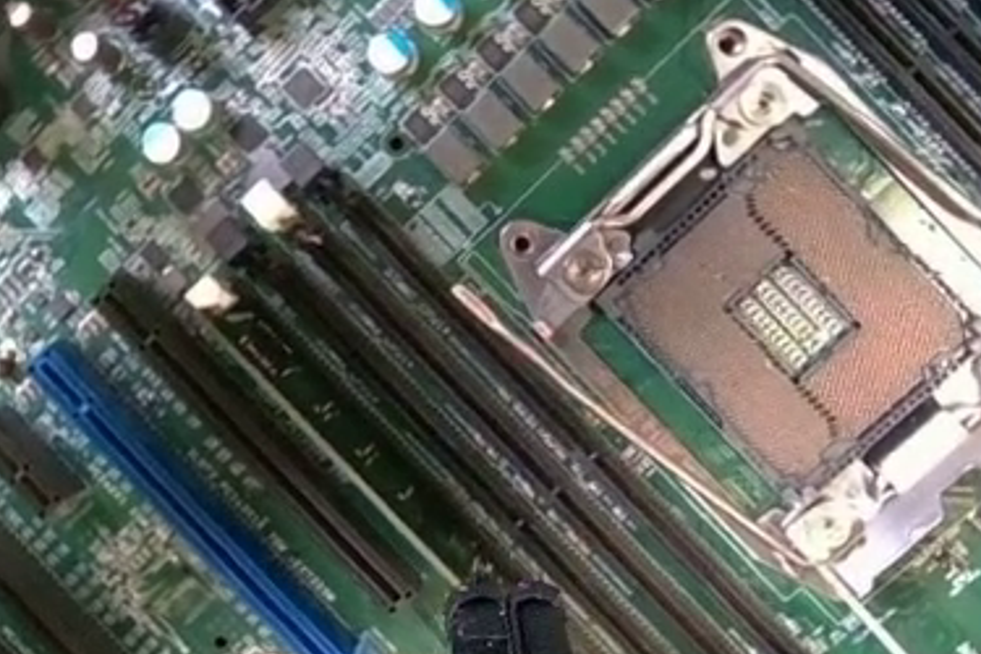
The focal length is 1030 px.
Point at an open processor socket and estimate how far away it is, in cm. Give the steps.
Position in the image: (786, 309)
Edges: (646, 162), (957, 477)
Span in pixels = √((957 − 646)² + (477 − 162)²) = 443 px
Physical span ≈ 8.4 cm
Depth = focal length × physical span ÷ span in pixels = 1030 × 8.4 ÷ 443 = 19.5 cm
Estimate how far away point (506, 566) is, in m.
0.211
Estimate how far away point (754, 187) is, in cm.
20.0
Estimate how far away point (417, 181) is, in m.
0.210
